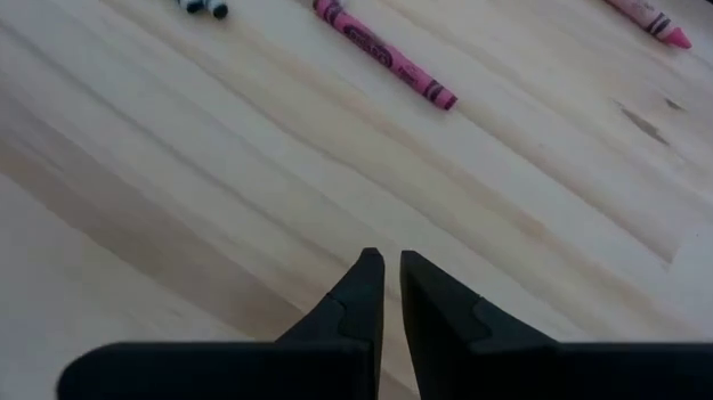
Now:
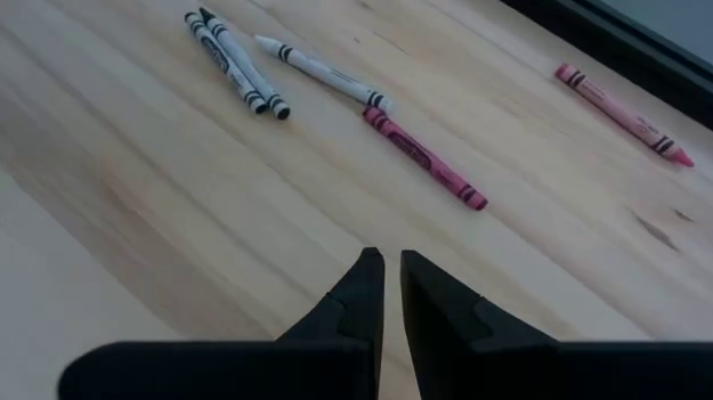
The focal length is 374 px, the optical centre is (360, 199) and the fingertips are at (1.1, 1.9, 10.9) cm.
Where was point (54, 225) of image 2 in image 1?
out of view
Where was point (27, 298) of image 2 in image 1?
out of view
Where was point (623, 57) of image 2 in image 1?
out of view
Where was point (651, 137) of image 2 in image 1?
[647, 16]
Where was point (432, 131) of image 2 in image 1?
[393, 22]
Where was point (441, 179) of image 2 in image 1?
[404, 77]
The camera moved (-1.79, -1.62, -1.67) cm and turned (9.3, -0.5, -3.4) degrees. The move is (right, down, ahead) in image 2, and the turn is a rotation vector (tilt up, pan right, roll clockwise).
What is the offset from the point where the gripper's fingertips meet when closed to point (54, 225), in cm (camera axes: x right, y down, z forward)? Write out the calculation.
Same point in image 1: out of view, so can't triangulate
Depth by eye ~ 18.0 cm
Right of the camera ~ -15.0 cm
Down from the camera ~ 1.3 cm
From the fingertips = (right, down, depth) - fingertips = (-15.0, 1.3, 18.0) - (1.1, 1.9, 10.9) = (-16.1, -0.6, 7.1) cm
Between the fingers? no
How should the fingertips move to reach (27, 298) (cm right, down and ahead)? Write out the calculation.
Same point in image 1: out of view, so can't triangulate
Depth by eye ~ 16.8 cm
Right of the camera ~ -15.1 cm
Down from the camera ~ 4.5 cm
From the fingertips = (right, down, depth) - fingertips = (-15.1, 4.5, 16.8) - (1.1, 1.9, 10.9) = (-16.2, 2.6, 5.9) cm
Between the fingers? no
